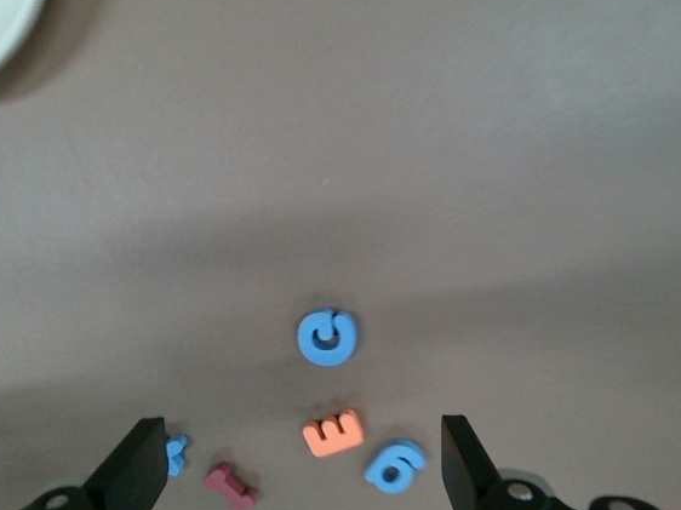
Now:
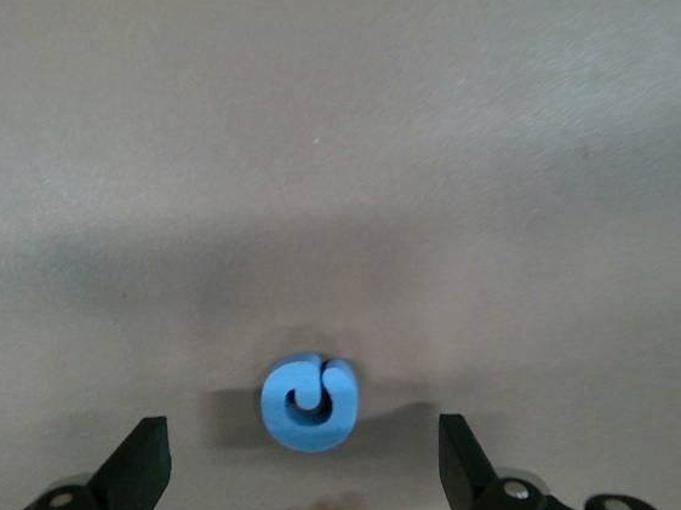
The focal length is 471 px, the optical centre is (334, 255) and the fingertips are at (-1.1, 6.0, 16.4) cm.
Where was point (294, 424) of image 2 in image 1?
[317, 349]
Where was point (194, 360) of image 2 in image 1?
[245, 311]
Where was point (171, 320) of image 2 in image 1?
[225, 285]
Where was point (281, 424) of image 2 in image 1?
[309, 349]
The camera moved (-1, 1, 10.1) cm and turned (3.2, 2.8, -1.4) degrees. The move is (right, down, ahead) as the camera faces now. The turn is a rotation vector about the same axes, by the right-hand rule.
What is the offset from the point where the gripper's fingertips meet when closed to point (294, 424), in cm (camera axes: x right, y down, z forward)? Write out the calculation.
Same point in image 1: (317, 349)
Lens distortion: small
Corrected for the turn = (317, 349) rotated by (-3.2, -2.8, 1.4) degrees = (291, 376)
Disparity in y = 376 - 424 = -48 px
Pixels from centre = 376 - 255 = 121 px
Depth = (focal length * move down - pixels from centre * move ahead) / disparity = (471 * 1 - 121 * 10.1) / (-48) = (471 - 1222.1) / (-48) = -751.1 / (-48) = 15.6 cm
Right of the camera = (x - centre x) * depth / focal length = (294 - 334) * 15.6 / 471 = -1.3 cm
Down from the camera = (y - centre y) * depth / focal length = (424 - 255) * 15.6 / 471 = 5.6 cm
From the fingertips = (right, down, depth) - fingertips = (-1.3, 5.6, 15.6) - (-1.1, 6.0, 16.4) = (-0.2, -0.4, -0.8) cm
Is that point where the fingertips would close? yes
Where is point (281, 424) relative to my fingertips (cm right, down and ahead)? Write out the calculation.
Same point in image 1: (309, 349)
Lens distortion: small
Corrected for the turn = (309, 349) rotated by (-3.2, -2.8, 1.4) degrees = (283, 376)
Disparity in y = 376 - 424 = -48 px
Pixels from centre = 376 - 255 = 121 px
Depth = (focal length * move down - pixels from centre * move ahead) / disparity = (471 * 1 - 121 * 10.1) / (-48) = (471 - 1222.1) / (-48) = -751.1 / (-48) = 15.6 cm
Right of the camera = (x - centre x) * depth / focal length = (281 - 334) * 15.6 / 471 = -1.8 cm
Down from the camera = (y - centre y) * depth / focal length = (424 - 255) * 15.6 / 471 = 5.6 cm
From the fingertips = (right, down, depth) - fingertips = (-1.8, 5.6, 15.6) - (-1.1, 6.0, 16.4) = (-0.7, -0.4, -0.8) cm
Is that point where the fingertips would close? yes
